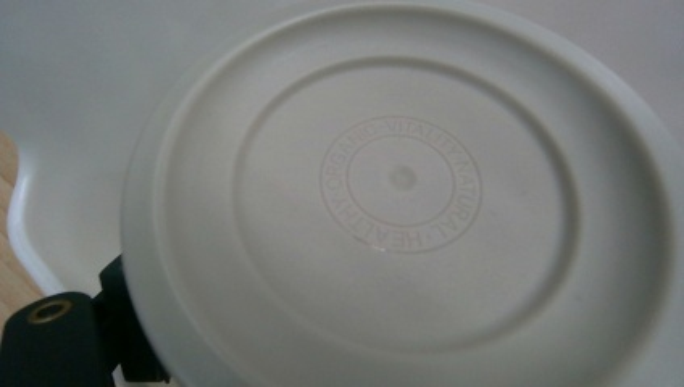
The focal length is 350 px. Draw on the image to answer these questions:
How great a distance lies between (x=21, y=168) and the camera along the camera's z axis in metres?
0.087

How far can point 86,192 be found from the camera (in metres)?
0.102

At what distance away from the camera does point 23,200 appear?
85 mm
